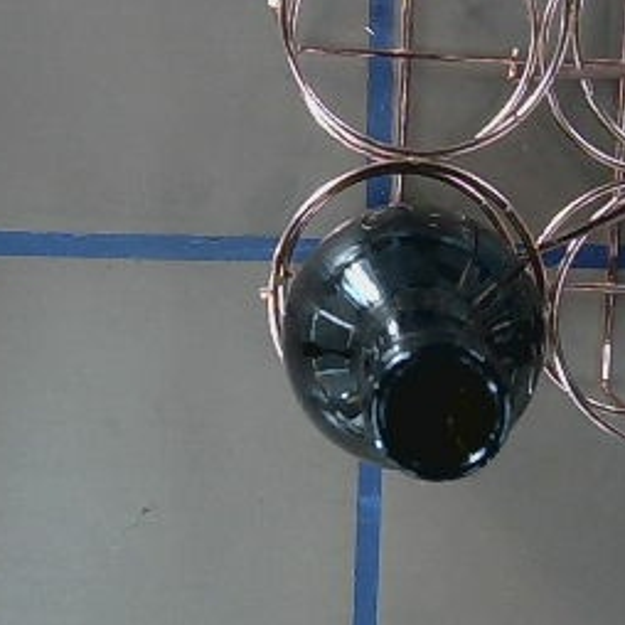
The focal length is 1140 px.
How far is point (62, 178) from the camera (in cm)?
45.4
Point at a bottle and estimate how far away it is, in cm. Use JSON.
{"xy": [402, 360], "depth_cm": 20.8}
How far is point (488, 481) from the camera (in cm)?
46.9
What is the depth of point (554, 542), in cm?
47.2
